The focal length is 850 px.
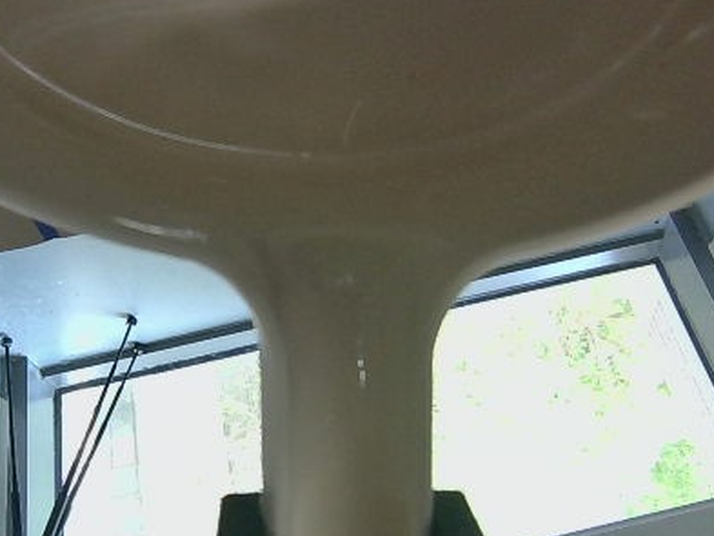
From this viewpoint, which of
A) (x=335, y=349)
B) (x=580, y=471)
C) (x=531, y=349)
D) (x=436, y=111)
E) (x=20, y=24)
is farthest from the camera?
(x=531, y=349)

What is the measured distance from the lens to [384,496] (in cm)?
13.4

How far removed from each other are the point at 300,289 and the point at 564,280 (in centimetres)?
220.0

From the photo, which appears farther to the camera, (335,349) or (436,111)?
(436,111)

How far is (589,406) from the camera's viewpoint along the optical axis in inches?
83.22

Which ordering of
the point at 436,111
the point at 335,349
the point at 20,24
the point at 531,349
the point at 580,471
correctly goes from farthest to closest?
the point at 531,349
the point at 580,471
the point at 436,111
the point at 20,24
the point at 335,349

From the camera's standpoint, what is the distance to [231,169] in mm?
182

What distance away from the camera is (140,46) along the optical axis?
0.616 feet

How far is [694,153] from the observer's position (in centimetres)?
16.7

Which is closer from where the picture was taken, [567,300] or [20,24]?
[20,24]

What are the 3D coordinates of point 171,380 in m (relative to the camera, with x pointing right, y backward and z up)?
(-0.493, -2.221, -0.300)

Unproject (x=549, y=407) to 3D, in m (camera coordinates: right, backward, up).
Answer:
(0.473, -2.126, -0.347)

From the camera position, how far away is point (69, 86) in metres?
0.18

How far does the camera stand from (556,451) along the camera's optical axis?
81.52 inches

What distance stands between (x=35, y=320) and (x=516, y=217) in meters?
1.90

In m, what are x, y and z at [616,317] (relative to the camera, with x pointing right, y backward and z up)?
(0.654, -2.207, -0.126)

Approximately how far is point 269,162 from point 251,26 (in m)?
0.03

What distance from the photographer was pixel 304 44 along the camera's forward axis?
0.20 meters

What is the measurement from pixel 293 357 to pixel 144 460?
2.11 metres

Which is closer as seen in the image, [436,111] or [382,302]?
[382,302]

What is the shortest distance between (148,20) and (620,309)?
2156mm

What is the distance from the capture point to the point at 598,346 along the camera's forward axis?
85.88 inches

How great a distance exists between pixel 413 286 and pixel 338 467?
1.36 inches
